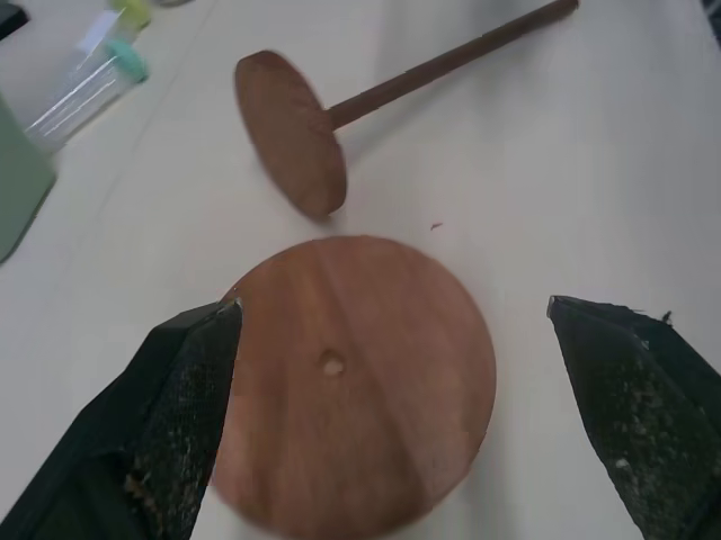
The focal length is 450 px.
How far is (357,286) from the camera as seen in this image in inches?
8.59

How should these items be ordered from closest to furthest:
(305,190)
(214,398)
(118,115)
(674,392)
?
(674,392), (214,398), (305,190), (118,115)

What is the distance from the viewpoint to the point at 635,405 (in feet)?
0.230

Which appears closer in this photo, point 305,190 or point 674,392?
point 674,392

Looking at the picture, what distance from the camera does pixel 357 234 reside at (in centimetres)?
24.7

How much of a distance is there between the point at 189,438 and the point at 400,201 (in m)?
0.200

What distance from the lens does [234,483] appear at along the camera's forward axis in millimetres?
182

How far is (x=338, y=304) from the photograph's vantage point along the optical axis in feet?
0.705

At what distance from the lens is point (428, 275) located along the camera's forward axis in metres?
0.214

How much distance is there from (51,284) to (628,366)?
30.9cm

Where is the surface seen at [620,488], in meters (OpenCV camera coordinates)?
(0.045, 0.038, 0.077)

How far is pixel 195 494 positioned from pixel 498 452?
0.140 m

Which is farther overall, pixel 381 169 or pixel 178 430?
pixel 381 169

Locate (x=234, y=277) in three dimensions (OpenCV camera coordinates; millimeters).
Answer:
(-70, 3, 248)

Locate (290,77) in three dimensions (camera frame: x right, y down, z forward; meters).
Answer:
(-0.032, -0.088, 0.199)

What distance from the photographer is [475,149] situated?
26.4cm

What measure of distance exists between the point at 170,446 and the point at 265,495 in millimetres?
130

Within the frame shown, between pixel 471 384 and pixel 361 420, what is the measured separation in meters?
0.048

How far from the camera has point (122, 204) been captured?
30.0 cm

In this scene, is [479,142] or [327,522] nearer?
[327,522]

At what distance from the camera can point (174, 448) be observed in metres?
0.066

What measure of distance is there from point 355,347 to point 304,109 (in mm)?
110

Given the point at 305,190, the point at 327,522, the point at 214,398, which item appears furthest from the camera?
the point at 305,190
